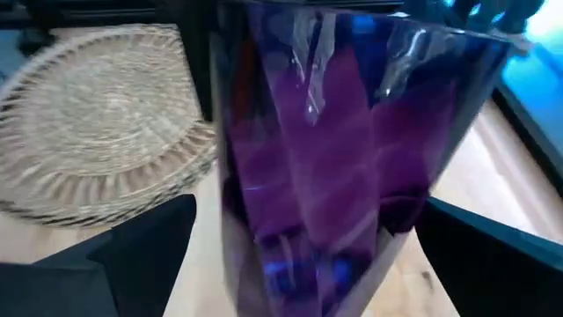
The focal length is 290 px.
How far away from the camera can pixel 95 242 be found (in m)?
0.067

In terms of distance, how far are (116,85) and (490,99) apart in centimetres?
58.4

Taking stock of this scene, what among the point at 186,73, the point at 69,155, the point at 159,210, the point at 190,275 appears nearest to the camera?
the point at 159,210

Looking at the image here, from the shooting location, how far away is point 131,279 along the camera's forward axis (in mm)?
69

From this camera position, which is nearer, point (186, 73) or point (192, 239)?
point (192, 239)

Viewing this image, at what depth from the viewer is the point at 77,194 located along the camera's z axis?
1.099 ft

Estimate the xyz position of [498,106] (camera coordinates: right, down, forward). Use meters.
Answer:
(0.335, -0.081, 0.436)

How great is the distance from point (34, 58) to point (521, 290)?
2.101 ft

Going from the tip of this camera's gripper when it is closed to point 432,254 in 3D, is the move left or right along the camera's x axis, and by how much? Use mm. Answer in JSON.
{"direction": "right", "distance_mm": 41}

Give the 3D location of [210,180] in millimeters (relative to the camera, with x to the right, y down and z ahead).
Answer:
(-88, 28, 353)

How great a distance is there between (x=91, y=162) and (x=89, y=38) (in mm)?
277

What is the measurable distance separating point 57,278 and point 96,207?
33.1 centimetres

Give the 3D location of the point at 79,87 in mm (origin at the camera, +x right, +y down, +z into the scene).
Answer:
(-308, -108, 429)

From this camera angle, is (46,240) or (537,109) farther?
(537,109)

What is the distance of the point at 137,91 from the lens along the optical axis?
430 millimetres

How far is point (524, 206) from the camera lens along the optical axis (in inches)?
13.73

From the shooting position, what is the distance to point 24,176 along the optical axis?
0.343 meters

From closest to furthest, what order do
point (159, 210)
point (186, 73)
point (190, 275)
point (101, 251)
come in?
point (101, 251), point (159, 210), point (190, 275), point (186, 73)

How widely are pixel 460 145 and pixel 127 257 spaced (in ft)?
1.439

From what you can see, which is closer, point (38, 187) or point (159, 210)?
point (159, 210)

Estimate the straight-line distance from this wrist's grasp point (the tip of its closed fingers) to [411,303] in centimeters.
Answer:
24.9

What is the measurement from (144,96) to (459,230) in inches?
17.45

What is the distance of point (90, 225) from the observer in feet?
1.037

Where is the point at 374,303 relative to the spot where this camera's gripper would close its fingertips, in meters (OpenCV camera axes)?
(0.083, 0.128, 0.176)

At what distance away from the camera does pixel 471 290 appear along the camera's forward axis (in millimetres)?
78

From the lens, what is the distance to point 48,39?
0.494 m

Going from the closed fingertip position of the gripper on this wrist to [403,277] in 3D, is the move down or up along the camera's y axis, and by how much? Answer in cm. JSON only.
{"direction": "down", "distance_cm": 10.8}
